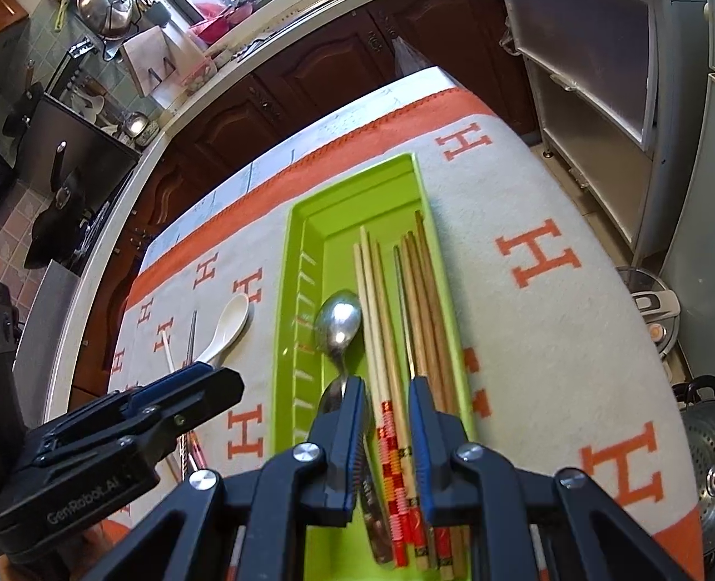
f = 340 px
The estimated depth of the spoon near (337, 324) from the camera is 9.5 inches.
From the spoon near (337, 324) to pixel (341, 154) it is 9.3 inches.
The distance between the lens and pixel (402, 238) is 10.3 inches.
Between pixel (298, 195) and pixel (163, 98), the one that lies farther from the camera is pixel (163, 98).
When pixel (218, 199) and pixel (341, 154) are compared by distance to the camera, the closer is pixel (341, 154).
